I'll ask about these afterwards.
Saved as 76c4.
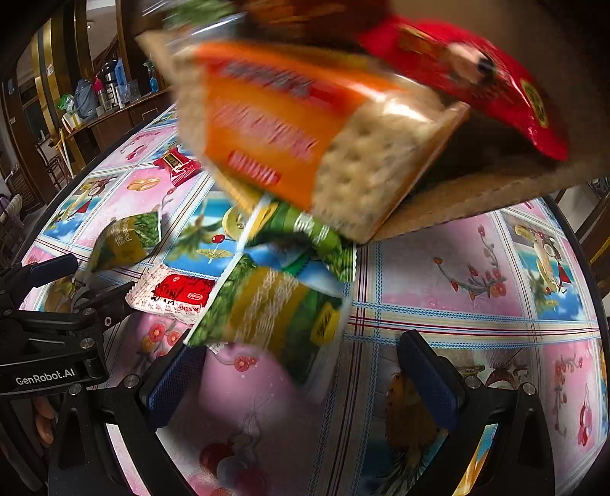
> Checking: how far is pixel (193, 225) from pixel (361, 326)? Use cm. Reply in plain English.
The distance separating pixel (193, 225) and pixel (361, 326) is roughly 14.0 centimeters.
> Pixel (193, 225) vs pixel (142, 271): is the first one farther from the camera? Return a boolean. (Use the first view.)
true
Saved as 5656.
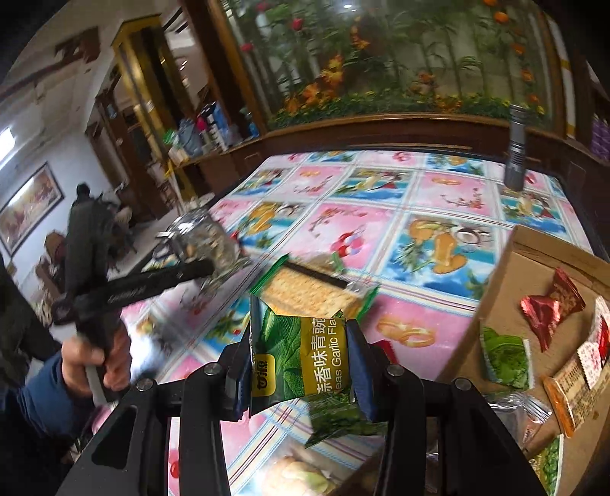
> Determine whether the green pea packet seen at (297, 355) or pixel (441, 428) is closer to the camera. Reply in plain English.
Of the green pea packet seen at (297, 355) and pixel (441, 428), the one in front from the camera's view is pixel (441, 428).
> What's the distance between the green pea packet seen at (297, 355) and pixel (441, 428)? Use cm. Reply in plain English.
The green pea packet seen at (297, 355) and pixel (441, 428) are 6.7 centimeters apart.
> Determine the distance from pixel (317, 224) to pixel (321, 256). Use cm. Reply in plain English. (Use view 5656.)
The straight-line distance between pixel (317, 224) and pixel (321, 256) is 8.0 centimeters.
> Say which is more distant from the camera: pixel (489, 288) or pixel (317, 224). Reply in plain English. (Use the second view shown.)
As for pixel (489, 288) and pixel (317, 224), the farther away is pixel (317, 224).
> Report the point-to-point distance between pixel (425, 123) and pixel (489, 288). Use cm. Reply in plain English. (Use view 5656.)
Straight-line distance, pixel (425, 123) to pixel (489, 288): 109.7 centimeters.
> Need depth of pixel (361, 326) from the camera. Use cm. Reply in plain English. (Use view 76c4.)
Pixel (361, 326) is at a depth of 11.9 centimeters.
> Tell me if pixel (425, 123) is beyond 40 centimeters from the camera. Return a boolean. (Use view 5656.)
true
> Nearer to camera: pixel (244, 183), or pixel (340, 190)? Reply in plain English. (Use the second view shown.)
Of pixel (244, 183) and pixel (340, 190), the shallower in depth is pixel (340, 190).
